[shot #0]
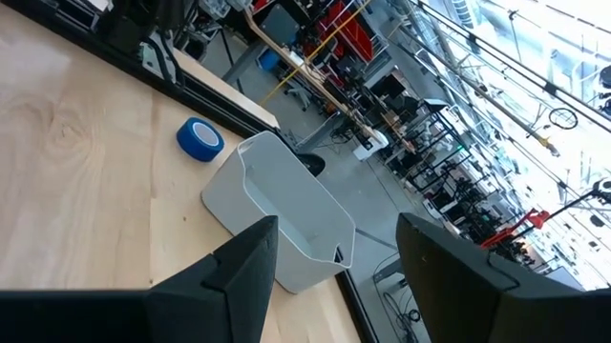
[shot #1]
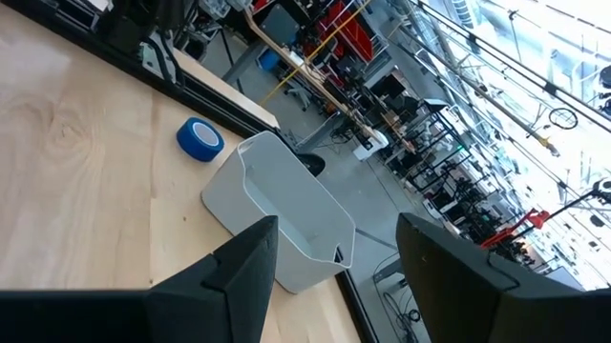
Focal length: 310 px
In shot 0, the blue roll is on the left.
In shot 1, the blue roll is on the left.
